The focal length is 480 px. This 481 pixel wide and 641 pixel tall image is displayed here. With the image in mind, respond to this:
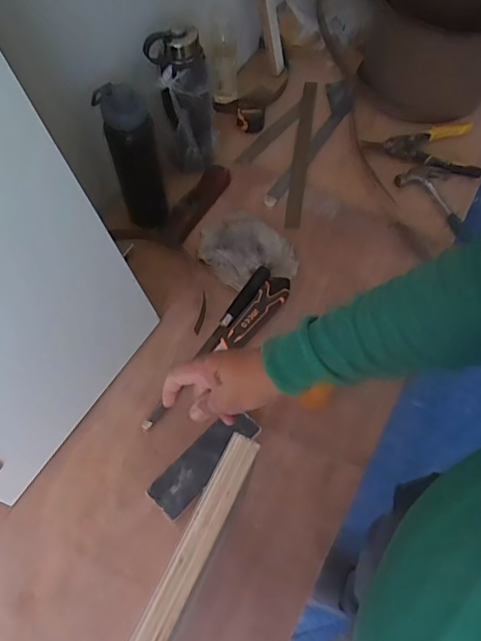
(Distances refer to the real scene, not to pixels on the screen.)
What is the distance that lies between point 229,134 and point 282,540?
2.684ft

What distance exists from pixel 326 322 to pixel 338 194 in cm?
63.1

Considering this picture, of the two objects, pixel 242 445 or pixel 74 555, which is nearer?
pixel 242 445

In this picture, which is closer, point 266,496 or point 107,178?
point 266,496

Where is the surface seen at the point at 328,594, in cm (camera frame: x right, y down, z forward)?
(21.1, 65.6, 114.4)

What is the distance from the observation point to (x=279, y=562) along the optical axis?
63.9 cm

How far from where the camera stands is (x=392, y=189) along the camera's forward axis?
0.98 m

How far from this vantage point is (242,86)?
1087 millimetres

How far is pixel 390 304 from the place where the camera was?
422 mm

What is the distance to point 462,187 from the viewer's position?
3.148ft

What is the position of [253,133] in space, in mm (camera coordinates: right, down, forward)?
(29, -413, 1058)

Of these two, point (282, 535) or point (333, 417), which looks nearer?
point (282, 535)

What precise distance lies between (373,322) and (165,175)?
675 millimetres

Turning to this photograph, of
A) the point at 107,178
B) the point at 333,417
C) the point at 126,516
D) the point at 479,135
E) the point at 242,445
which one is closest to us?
the point at 242,445

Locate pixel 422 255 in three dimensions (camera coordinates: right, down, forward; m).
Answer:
(0.342, -0.122, 0.902)

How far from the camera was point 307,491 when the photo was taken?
0.69m

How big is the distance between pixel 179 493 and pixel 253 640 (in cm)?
20.0

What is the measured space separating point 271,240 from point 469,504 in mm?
641

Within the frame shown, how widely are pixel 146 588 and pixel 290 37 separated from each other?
49.42 inches

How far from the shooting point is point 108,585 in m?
0.63

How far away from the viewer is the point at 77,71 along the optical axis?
740mm

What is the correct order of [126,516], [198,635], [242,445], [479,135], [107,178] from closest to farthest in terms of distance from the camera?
1. [242,445]
2. [198,635]
3. [126,516]
4. [107,178]
5. [479,135]

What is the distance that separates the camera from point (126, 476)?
0.69 metres
